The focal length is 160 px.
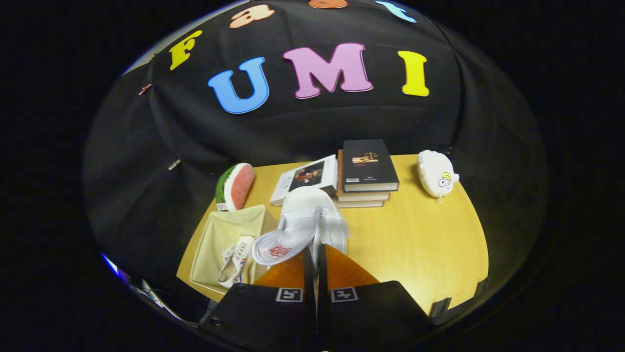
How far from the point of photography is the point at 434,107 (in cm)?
57.6

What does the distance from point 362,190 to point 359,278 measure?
0.399 meters

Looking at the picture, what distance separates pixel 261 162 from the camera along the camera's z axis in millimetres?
908

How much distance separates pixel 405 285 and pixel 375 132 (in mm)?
754

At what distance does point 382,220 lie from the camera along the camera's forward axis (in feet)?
1.474

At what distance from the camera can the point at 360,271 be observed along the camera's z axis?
0.082 metres

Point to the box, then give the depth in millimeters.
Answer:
[229,230], 431 millimeters

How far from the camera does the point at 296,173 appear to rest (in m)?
0.628

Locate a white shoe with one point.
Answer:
[306, 227]

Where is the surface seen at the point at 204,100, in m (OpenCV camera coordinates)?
(-0.595, -0.477, 0.633)

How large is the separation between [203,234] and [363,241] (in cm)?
46.0

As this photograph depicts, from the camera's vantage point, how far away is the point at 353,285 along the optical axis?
67 mm

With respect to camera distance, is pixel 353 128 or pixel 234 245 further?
pixel 353 128

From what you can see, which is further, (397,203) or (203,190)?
(203,190)

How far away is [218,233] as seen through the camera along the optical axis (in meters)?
0.395

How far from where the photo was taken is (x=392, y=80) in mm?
532

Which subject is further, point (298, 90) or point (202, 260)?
point (298, 90)

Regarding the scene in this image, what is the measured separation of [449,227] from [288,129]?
832mm

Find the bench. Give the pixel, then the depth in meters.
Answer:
[415, 245], 0.348 meters

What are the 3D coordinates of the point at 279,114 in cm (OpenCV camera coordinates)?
(-15.9, -34.1, 71.4)
